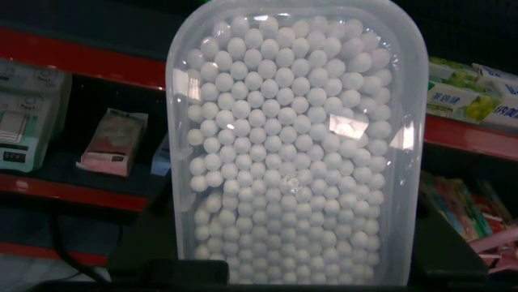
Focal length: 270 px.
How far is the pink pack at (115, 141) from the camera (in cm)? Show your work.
Real size ≈ 12.4 cm
Edge pixels: (94, 133), (136, 149)
Apparent size = sqrt((136 - 94)^2 + (149 - 133)^2) = 45 px
Distance from the camera = focal length * real size / apparent size = 270 * 12.4 / 45 = 74.4 cm
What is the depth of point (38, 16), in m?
0.354
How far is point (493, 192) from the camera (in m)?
0.881
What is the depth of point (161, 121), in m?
0.819
